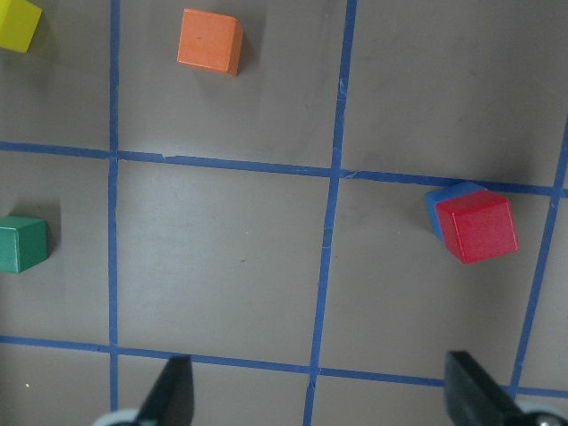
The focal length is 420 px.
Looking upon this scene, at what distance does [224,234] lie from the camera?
1.551 feet

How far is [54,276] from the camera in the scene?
1.625 ft

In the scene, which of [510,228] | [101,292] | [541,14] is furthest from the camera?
[101,292]

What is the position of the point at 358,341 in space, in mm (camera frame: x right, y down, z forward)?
(87, 151, 489)

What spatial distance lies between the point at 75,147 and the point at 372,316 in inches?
15.22

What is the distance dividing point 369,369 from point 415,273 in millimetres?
129

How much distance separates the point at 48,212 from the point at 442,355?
487 millimetres

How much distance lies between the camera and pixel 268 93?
0.440 meters

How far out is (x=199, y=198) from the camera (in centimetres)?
46.6

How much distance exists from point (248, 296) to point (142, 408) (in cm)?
37.5

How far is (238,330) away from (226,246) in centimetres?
10.4

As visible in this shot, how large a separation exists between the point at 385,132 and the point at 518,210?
0.169 metres

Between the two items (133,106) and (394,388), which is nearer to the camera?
(133,106)

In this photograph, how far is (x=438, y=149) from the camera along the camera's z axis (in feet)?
1.445

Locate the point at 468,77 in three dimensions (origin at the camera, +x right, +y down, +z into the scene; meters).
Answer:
(0.189, -0.139, 0.425)

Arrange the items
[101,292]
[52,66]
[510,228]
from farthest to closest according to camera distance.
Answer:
1. [101,292]
2. [52,66]
3. [510,228]

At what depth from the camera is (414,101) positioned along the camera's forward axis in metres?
0.433

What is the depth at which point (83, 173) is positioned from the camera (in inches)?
18.44

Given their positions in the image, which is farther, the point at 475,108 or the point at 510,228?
the point at 475,108

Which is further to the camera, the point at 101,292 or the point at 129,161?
the point at 101,292

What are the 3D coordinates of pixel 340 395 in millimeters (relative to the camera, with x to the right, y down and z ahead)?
(68, 221, 504)

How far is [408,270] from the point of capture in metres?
0.469

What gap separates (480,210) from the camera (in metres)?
0.358
